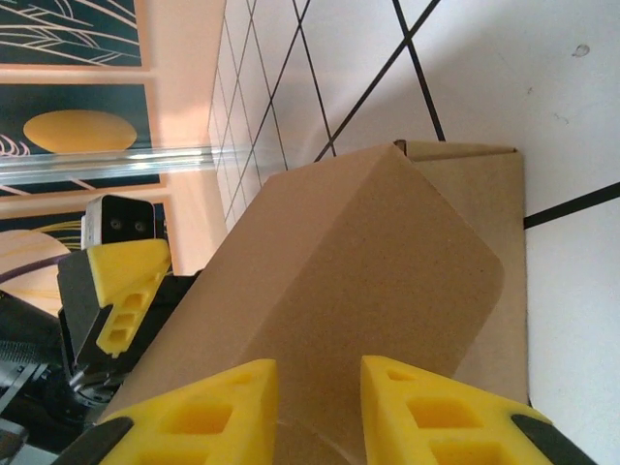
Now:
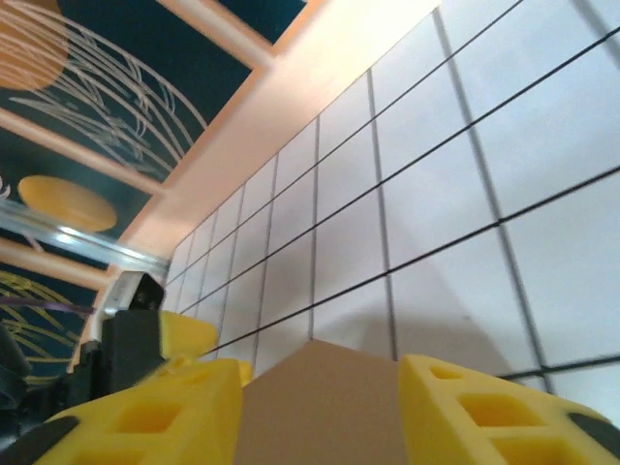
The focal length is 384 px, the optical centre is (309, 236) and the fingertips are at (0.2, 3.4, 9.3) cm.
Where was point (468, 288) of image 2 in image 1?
out of view
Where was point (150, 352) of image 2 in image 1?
[92, 304]
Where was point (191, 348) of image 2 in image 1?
[135, 282]
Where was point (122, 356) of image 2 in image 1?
[72, 315]
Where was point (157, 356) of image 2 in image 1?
[98, 308]
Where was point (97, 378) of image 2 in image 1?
[66, 344]
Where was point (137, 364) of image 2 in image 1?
[84, 321]
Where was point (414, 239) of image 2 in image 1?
out of view
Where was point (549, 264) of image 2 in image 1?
out of view
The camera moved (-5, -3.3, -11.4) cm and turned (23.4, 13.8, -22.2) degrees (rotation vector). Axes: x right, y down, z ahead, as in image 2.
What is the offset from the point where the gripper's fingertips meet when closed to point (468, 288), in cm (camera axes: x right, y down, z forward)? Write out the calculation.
Match in image 1: out of view, so can't triangulate
Estimated depth ~ 26.1 cm
Right of the camera = (x - centre x) * depth / focal length = (468 - 309) * 26.1 / 384 = 10.8 cm
Down from the camera = (y - centre y) * depth / focal length = (288 - 236) * 26.1 / 384 = 3.5 cm
Offset = (right, down, depth) - fingertips = (10.8, 3.5, 26.1) - (0.2, 3.4, 9.3) = (10.6, 0.1, 16.8) cm
Between the fingers? no
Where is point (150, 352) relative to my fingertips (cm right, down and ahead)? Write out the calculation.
Match in image 1: (92, 304)
Lens distortion: small
With the camera's turn undone = (92, 304) rotated by (-23.4, -13.8, 22.2) degrees = (-147, 370)
Shift in x = -147 - 150 = -297 px
Pixels from centre = -147 - 309 = -456 px
Depth = (focal length * move right - pixels from centre * move ahead) / shift = (384 * (-5) - (-456) * (-11.4)) / (-297) = (-1920 - 5198.4) / (-297) = -7118.4 / (-297) = 24.0 cm
Right of the camera = (x - centre x) * depth / focal length = (150 - 309) * 24.0 / 384 = -9.9 cm
Down from the camera = (y - centre y) * depth / focal length = (352 - 236) * 24.0 / 384 = 7.2 cm
Offset = (right, down, depth) - fingertips = (-9.9, 7.2, 24.0) - (0.2, 3.4, 9.3) = (-10.1, 3.8, 14.7) cm
Between the fingers? no
